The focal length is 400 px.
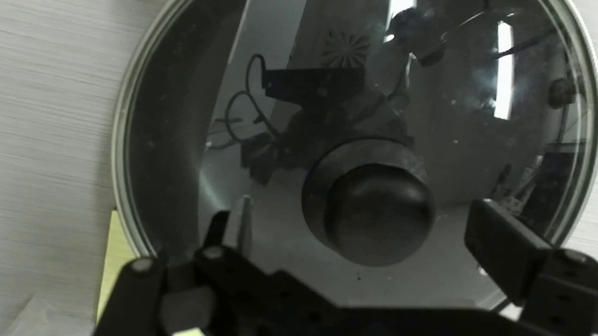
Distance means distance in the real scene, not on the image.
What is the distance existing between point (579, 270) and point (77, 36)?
332 millimetres

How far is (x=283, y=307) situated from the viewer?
0.087 meters

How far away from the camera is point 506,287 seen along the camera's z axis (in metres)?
0.138

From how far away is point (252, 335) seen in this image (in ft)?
0.315

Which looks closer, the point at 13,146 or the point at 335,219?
the point at 335,219

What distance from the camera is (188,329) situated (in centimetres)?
11.3

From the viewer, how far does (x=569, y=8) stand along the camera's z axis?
0.192 meters

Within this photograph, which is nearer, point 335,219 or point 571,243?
point 335,219

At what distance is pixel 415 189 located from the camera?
16.6 centimetres

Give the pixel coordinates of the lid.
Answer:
(174, 134)

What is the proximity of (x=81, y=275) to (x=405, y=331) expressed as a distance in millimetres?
355

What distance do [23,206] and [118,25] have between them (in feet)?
0.590

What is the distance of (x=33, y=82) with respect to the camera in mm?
303

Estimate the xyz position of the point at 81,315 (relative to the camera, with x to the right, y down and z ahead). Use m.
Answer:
(-0.208, 0.142, 0.371)

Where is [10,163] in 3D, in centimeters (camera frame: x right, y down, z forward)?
(-24.1, -0.4, 32.3)

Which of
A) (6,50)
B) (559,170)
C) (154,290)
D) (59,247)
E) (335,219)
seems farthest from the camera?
(59,247)

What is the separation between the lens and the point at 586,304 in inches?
3.64

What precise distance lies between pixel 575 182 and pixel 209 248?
196mm

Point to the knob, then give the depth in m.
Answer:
(378, 215), 0.165 m
